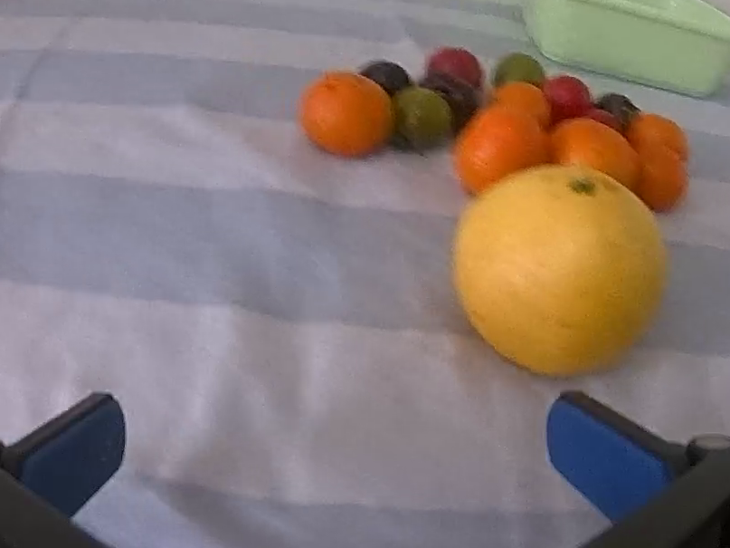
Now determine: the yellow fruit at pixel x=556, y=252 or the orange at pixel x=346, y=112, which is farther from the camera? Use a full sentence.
Of the yellow fruit at pixel x=556, y=252 and the orange at pixel x=346, y=112, the one farther from the camera is the orange.
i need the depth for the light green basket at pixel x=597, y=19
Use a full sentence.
From the lens, the light green basket at pixel x=597, y=19 is about 387 millimetres away.
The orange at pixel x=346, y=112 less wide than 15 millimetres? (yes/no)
no
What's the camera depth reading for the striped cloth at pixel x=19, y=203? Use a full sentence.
The distance between the lens and the striped cloth at pixel x=19, y=203 is 233 millimetres.
